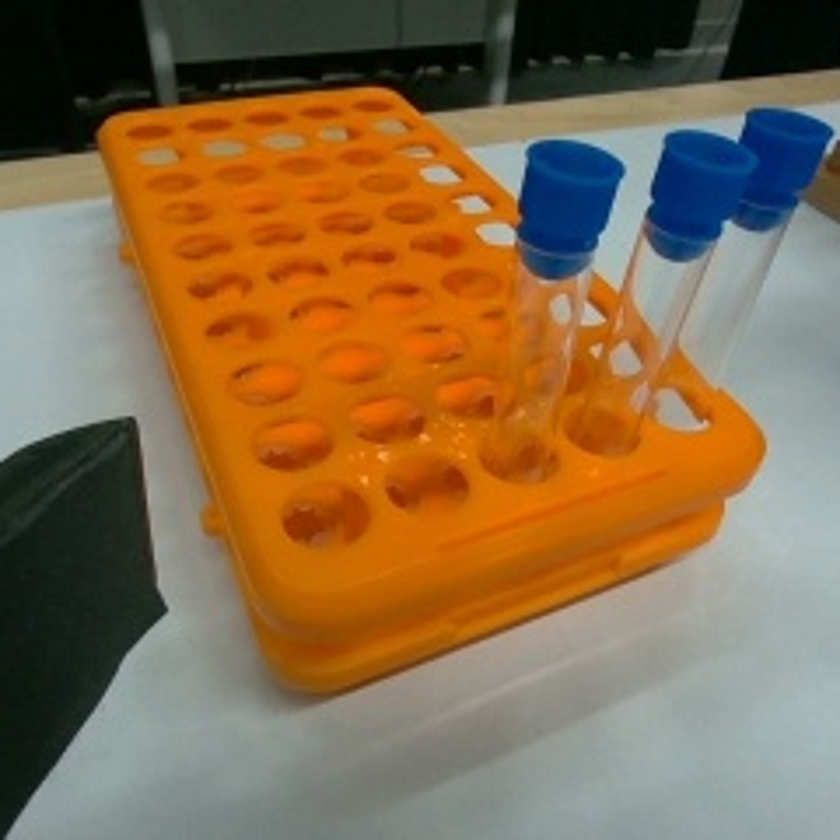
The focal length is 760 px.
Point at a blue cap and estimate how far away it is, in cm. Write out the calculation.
Pixel: (575, 173)
Endpoints: (550, 278), (579, 145)
Span in the image = sqrt((579 - 550)^2 + (278 - 145)^2) = 136 px
Actual span: about 2.3 cm
Distance = focal length * actual span / span in the image = 760 * 2.3 / 136 = 12.9 cm
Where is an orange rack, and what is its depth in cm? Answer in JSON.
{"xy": [316, 218], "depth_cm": 24.4}
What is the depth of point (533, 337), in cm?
14.6
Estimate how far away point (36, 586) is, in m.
0.067
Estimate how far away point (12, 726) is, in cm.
6.4
